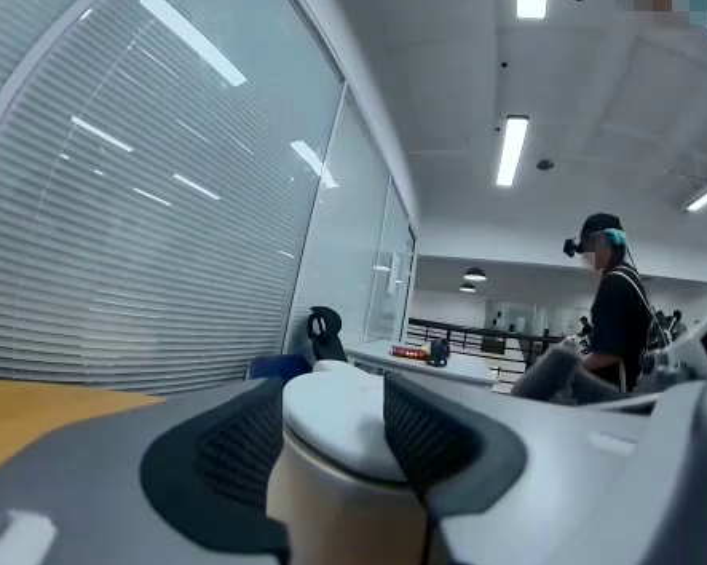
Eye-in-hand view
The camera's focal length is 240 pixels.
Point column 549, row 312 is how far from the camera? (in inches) approx. 171.8 inches
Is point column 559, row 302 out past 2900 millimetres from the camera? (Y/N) Y
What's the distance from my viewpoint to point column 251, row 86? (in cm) approx. 65.7 centimetres
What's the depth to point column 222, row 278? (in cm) approx. 72.1 centimetres
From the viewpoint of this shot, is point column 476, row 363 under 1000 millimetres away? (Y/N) N
